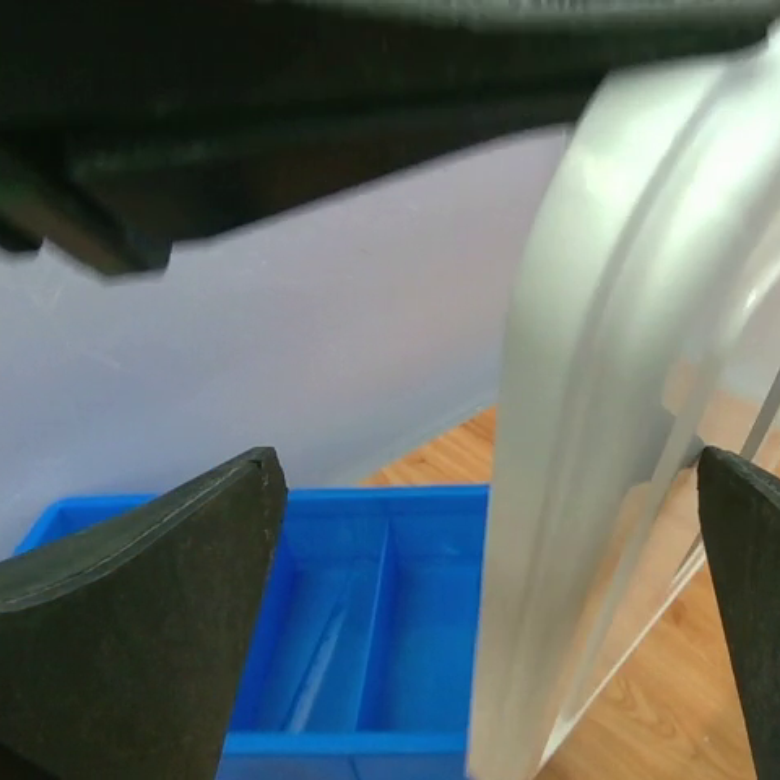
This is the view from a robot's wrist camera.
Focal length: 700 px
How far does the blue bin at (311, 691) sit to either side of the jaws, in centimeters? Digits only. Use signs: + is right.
-11.5

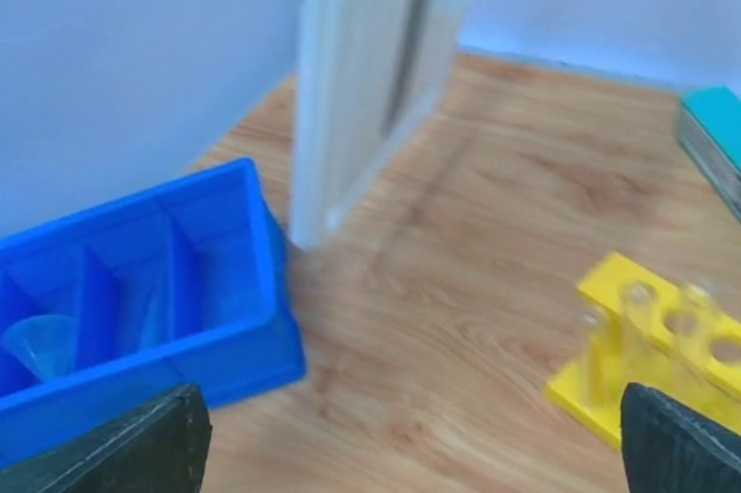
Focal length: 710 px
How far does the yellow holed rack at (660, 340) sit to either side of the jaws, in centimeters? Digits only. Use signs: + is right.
14.9

